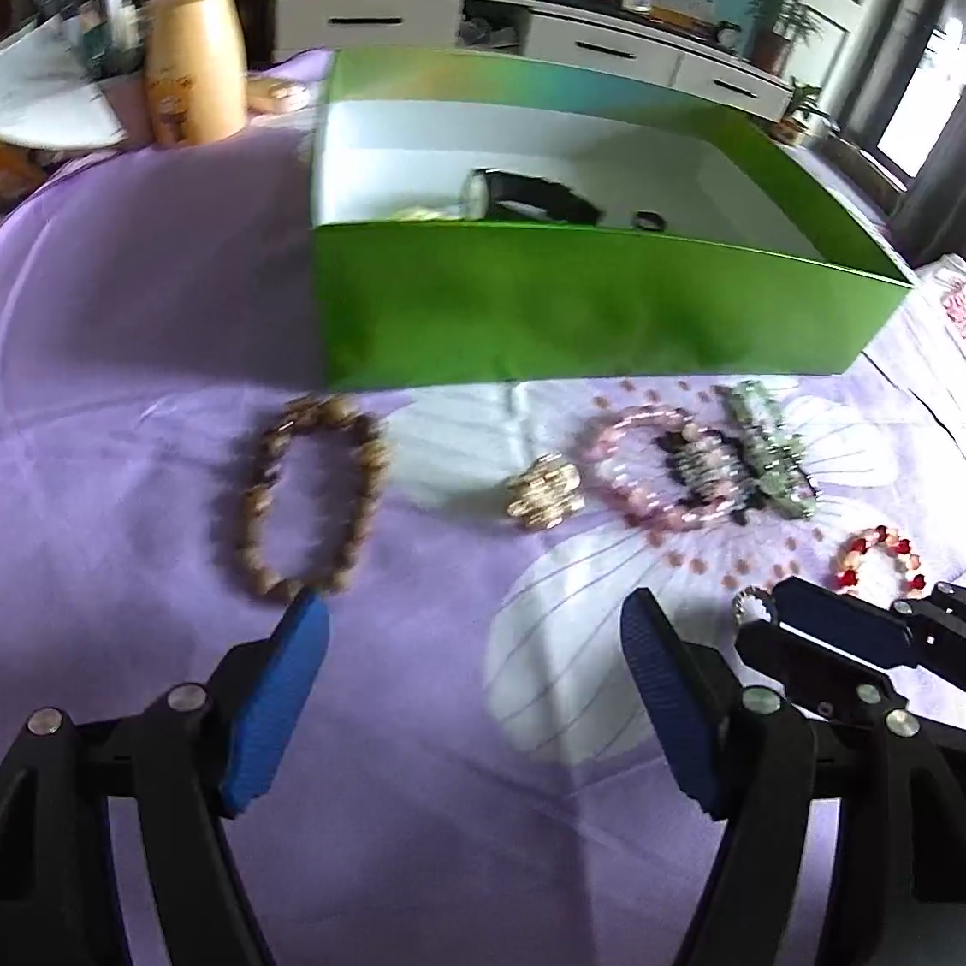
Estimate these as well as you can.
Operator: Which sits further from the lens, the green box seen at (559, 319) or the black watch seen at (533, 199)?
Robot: black watch
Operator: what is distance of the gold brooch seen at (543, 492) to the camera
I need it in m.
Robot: 0.165
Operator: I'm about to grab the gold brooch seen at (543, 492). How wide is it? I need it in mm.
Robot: 27
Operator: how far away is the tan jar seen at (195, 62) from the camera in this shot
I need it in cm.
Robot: 23.6
